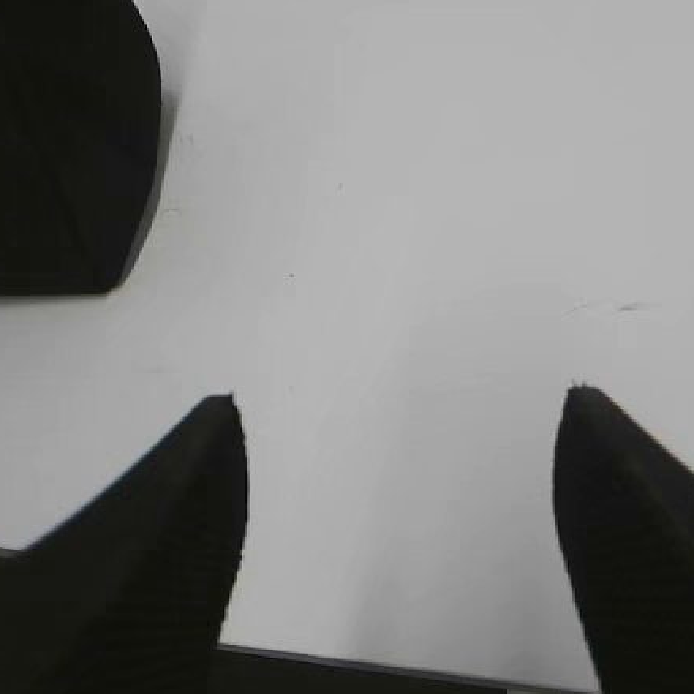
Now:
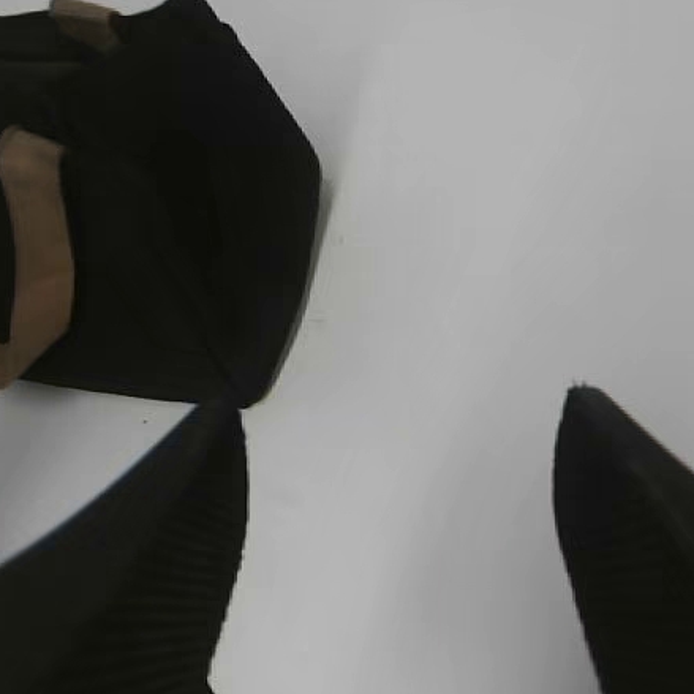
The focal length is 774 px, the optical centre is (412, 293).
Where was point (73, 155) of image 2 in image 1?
out of view
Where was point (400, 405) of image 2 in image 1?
[276, 274]
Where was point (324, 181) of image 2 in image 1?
[165, 92]
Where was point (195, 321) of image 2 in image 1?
[19, 138]
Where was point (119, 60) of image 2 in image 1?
out of view
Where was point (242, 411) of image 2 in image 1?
[92, 306]
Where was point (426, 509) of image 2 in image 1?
[319, 365]
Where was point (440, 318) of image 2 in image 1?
[307, 192]
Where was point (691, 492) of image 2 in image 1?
on the gripper
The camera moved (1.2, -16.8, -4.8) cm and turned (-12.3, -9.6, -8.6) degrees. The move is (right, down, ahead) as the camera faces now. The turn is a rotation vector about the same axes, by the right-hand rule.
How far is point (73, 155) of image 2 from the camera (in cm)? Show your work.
Match in image 1: out of view, so can't triangulate
Depth by eye: about 30.8 cm
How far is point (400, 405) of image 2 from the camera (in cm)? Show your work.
Match in image 1: (276, 274)
Lens distortion: small
With the camera's turn undone = (276, 274) rotated by (12.3, 9.6, 8.6) degrees = (422, 95)
Parallax in y = 95 - 405 = -310 px
Pixels from centre = 95 - 293 = -198 px
Depth = (focal length * move down - pixels from centre * move ahead) / parallax = (774 * (-16.8) - (-198) * (-4.8)) / (-310) = (-13003.2 - 950.4) / (-310) = -13953.6 / (-310) = 45.0 cm
